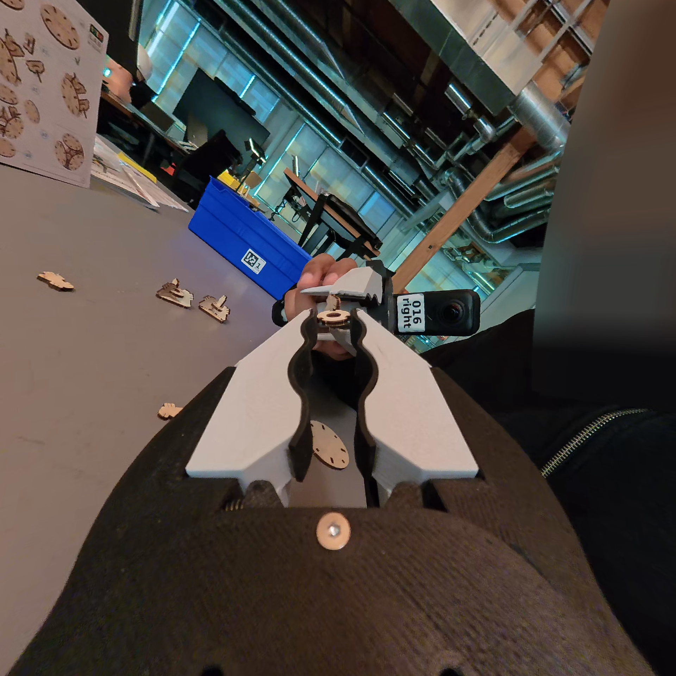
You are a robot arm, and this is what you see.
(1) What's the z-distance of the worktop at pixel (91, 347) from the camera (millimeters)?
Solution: From the lens, the worktop at pixel (91, 347) is about 169 millimeters away.
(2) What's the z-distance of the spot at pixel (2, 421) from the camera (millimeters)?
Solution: From the lens, the spot at pixel (2, 421) is about 113 millimeters away.
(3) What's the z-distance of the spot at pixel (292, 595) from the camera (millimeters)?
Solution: From the lens, the spot at pixel (292, 595) is about 43 millimeters away.
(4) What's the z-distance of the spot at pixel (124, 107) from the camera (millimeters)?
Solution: From the lens, the spot at pixel (124, 107) is about 1785 millimeters away.
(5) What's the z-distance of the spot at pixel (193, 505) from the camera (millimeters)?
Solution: From the lens, the spot at pixel (193, 505) is about 57 millimeters away.
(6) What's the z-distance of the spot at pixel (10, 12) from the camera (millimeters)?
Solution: From the lens, the spot at pixel (10, 12) is about 236 millimeters away.
